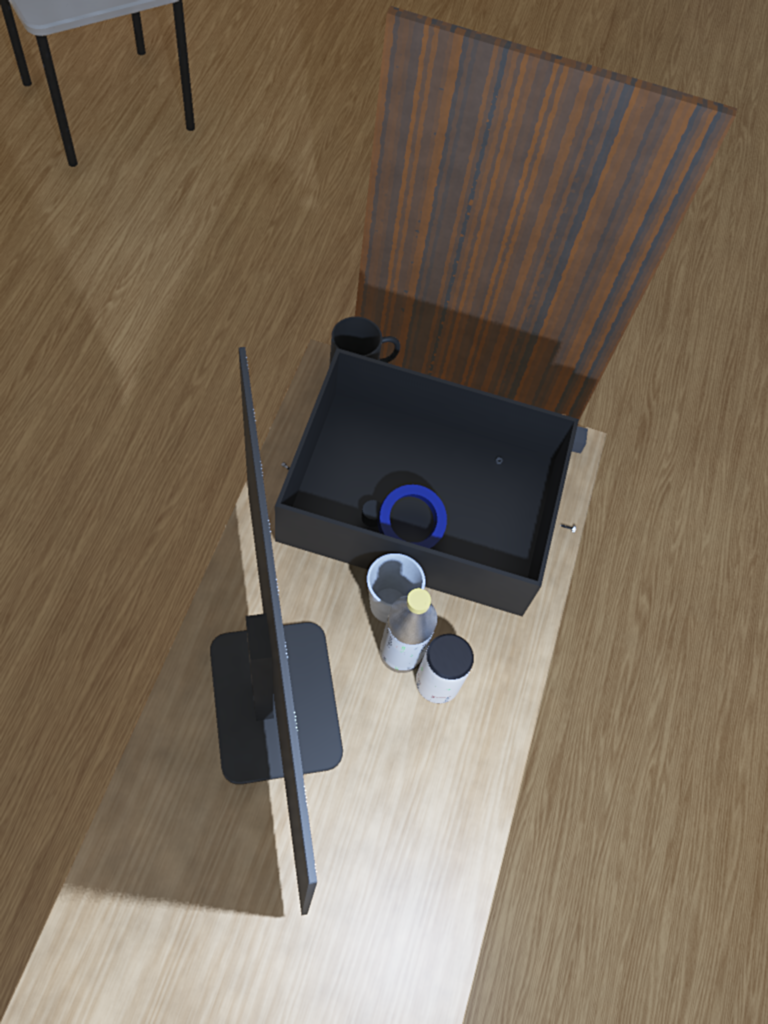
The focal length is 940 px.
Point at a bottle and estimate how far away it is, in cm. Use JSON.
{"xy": [408, 631], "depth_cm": 125.0}
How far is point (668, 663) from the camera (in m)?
2.260
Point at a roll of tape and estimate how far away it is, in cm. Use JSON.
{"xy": [419, 494], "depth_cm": 146.0}
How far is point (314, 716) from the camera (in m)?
1.335
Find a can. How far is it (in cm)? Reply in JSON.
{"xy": [444, 668], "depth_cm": 126.9}
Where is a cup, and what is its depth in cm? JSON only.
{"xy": [392, 582], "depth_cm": 142.8}
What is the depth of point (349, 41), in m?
3.186
